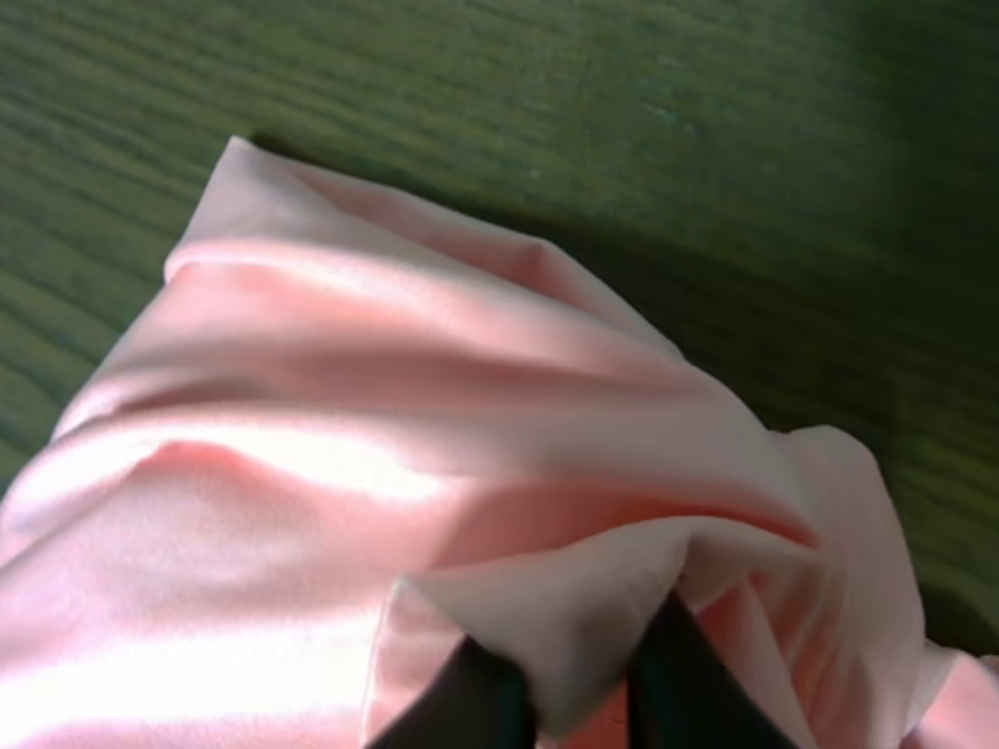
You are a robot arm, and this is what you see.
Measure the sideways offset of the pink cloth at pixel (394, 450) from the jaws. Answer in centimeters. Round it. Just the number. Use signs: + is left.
4
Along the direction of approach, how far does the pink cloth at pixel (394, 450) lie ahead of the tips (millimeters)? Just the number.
38
